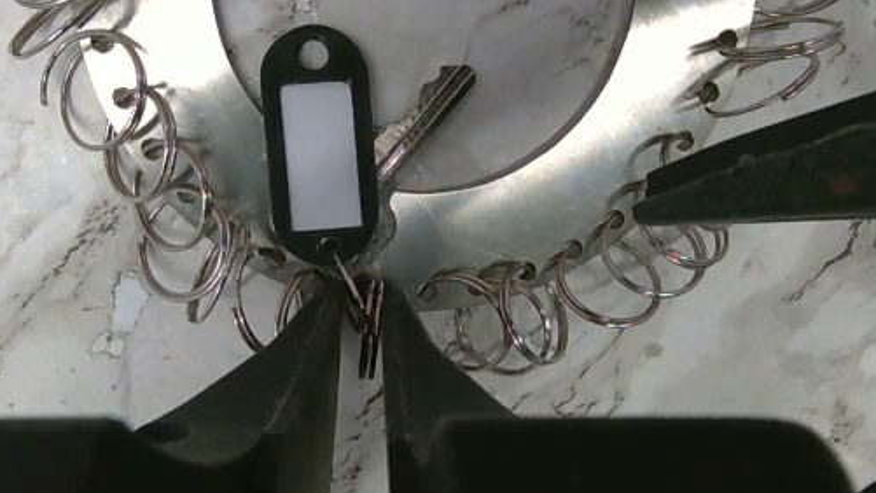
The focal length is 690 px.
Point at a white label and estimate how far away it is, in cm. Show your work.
Pixel: (319, 114)
Opposite edges: (315, 84), (327, 230)
Apparent size = √((327 - 315)² + (230 - 84)²) = 146 px
Physical size ≈ 3.0 cm
Distance = focal length · physical size / apparent size = 690 · 3.0 / 146 = 14.2 cm
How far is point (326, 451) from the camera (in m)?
0.107
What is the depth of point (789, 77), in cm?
15.1
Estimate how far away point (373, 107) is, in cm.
14.4
